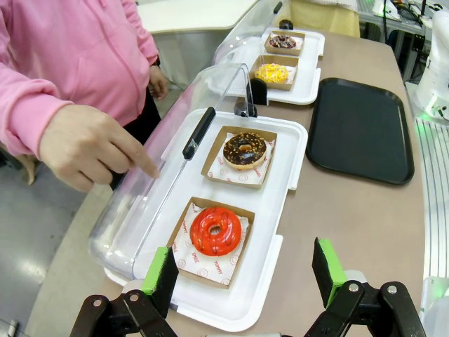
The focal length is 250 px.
Prompt: To widen the gap between the lid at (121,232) and the chocolate donut at (245,150) by nudging only the chocolate donut at (245,150), which side of the chocolate donut at (245,150) do you touch, right or left, in the camera's view?
Response: left

Prompt: If you tore the picture into two strips with a vertical tear separating the lid from the chocolate donut at (245,150), which strip would the lid be on, the left or right strip?
Response: left

Prompt: Measuring distance in pixels from the image's bottom edge, which of the lid or the chocolate donut at (245,150) is farther?
Response: the chocolate donut

